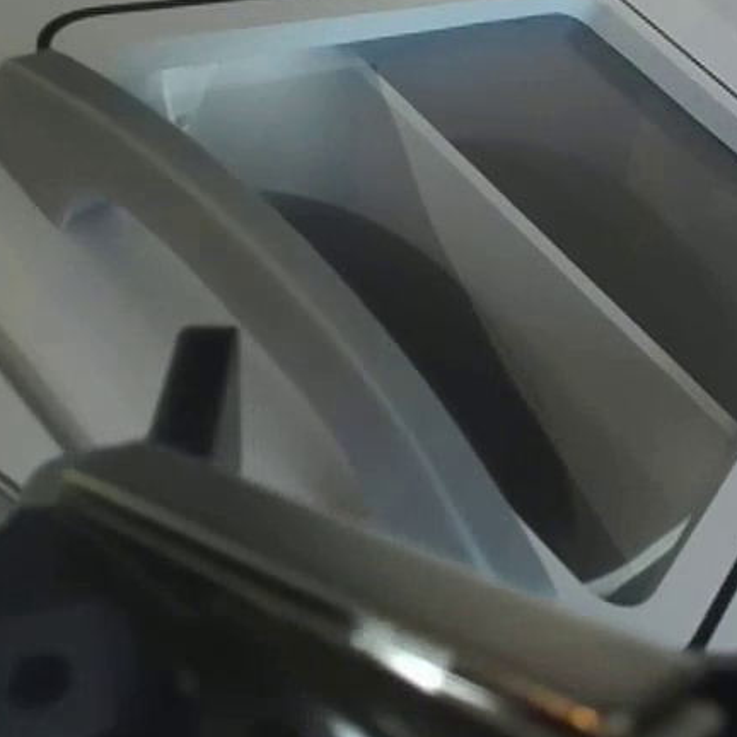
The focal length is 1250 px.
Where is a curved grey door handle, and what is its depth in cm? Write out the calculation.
Pixel: (89, 147)
Endpoints: (3, 64), (548, 575)
Size in the image = √((548 - 3)² + (575 - 64)²) = 747 px
True size ≈ 12.2 cm
Depth = focal length · true size / size in the image = 1250 · 12.2 / 747 = 20.4 cm
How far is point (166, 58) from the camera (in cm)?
27.6
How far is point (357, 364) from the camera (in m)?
0.180
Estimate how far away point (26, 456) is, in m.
0.181
